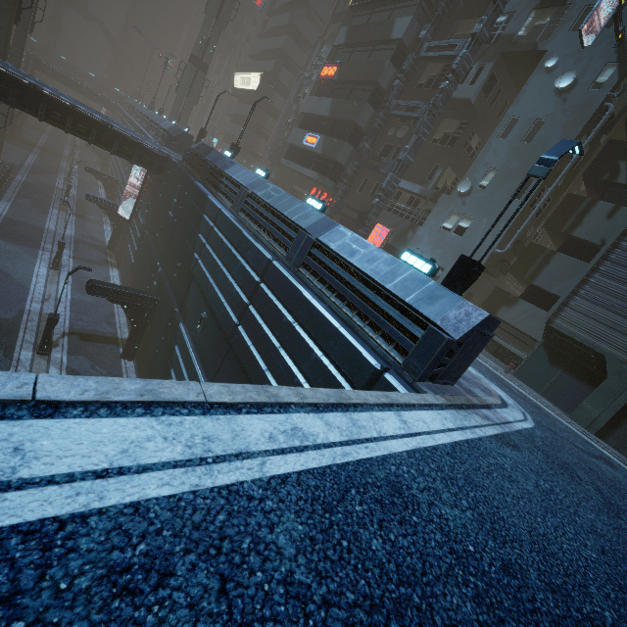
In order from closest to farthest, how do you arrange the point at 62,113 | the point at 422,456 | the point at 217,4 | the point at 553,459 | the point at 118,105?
the point at 422,456
the point at 553,459
the point at 62,113
the point at 217,4
the point at 118,105

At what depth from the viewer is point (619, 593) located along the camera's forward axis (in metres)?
3.80

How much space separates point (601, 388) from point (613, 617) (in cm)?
1232

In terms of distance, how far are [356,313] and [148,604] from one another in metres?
7.34

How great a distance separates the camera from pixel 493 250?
1797 centimetres

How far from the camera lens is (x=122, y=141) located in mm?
22172

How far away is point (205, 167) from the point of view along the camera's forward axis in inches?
755

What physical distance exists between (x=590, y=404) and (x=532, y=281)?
7392 mm

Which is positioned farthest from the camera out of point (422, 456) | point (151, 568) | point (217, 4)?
point (217, 4)

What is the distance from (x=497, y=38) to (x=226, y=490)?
2932 centimetres

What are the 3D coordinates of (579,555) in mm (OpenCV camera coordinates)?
(3447, 3142, 4062)

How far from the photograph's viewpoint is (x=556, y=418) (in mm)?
11672

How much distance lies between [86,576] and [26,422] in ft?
3.49

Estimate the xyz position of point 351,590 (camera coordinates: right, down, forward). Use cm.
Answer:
(26, 189, 214)

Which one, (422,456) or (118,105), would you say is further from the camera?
(118,105)

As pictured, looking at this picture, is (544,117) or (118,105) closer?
(544,117)

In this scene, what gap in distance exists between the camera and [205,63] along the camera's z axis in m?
38.2

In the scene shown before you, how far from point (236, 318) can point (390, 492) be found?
9814 millimetres

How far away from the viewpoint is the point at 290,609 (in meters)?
1.85

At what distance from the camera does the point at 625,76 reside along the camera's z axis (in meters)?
15.5

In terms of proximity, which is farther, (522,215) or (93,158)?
(93,158)

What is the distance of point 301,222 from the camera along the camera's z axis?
36.8 feet

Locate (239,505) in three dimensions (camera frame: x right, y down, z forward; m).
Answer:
(-0.53, 1.38, 2.26)
